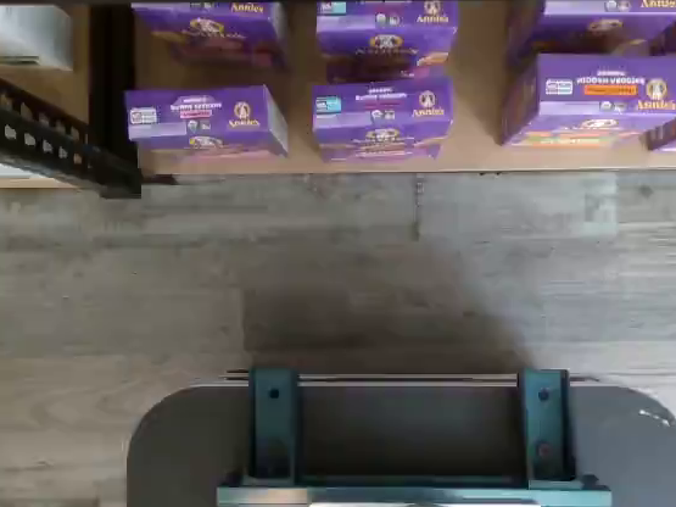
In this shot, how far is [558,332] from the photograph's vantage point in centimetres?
98.6

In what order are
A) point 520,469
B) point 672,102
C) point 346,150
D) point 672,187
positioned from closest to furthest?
point 520,469 → point 672,102 → point 346,150 → point 672,187

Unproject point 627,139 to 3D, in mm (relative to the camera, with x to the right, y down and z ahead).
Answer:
(361, -141, 915)

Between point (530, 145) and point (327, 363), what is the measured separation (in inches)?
15.46

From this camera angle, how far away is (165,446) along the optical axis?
675mm

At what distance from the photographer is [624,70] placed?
712 mm

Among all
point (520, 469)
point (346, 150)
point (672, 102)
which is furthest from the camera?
point (346, 150)

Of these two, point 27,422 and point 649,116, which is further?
point 27,422

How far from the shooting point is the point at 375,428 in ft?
2.21

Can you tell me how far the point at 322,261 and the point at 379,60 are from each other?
302 mm

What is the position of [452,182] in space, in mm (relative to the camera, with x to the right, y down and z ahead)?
(156, -97, 996)

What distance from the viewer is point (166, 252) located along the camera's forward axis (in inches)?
40.09

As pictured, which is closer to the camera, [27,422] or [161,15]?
[161,15]

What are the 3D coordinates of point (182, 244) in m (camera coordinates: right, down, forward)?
(-0.214, -0.012, 1.017)

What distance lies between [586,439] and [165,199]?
2.082ft

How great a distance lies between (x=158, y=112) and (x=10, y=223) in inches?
16.32

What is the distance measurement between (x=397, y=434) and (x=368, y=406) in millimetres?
37

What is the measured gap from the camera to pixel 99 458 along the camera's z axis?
3.346 ft

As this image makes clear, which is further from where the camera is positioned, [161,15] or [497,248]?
[497,248]

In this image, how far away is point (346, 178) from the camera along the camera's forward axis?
3.296 ft

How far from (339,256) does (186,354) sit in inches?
9.82

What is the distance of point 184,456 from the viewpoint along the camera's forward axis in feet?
2.21

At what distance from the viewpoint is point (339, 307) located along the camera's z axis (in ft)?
3.29
